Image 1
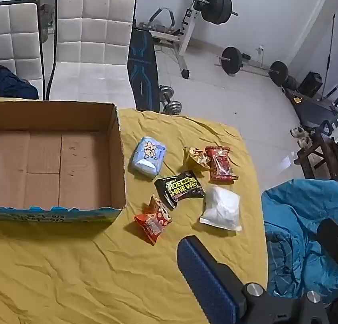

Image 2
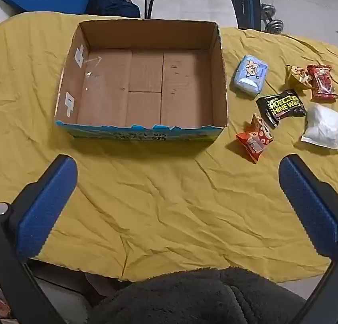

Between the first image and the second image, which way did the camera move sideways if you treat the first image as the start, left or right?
left
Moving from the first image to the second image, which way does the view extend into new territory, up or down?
down
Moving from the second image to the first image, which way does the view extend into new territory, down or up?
up
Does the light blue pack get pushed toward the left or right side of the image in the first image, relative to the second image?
left
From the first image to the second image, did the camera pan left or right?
left
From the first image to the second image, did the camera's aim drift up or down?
down
